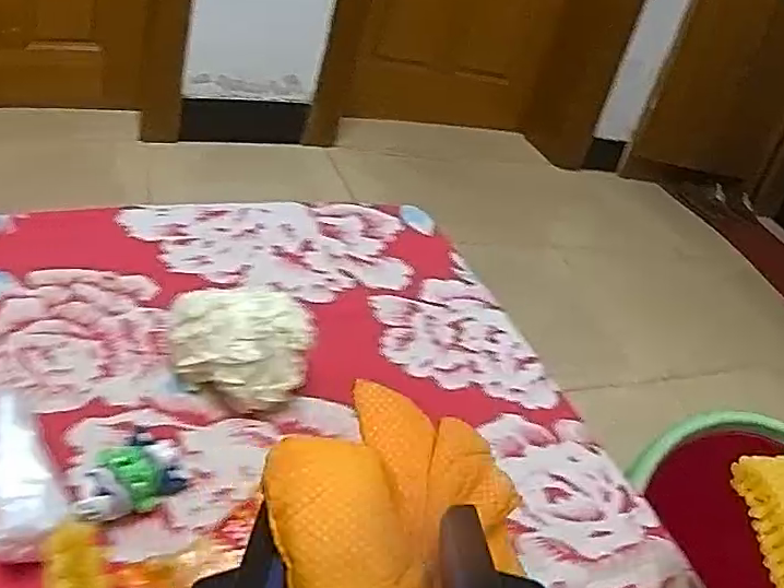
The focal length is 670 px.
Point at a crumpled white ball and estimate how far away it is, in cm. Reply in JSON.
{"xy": [237, 347], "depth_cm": 28.0}
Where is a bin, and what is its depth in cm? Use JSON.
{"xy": [692, 480], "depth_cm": 43.9}
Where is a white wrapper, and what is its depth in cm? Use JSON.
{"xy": [10, 473], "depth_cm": 21.6}
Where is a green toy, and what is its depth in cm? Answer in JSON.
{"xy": [128, 480], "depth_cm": 23.9}
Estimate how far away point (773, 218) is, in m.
2.472
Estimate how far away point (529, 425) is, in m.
0.339
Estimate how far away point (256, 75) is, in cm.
162.9
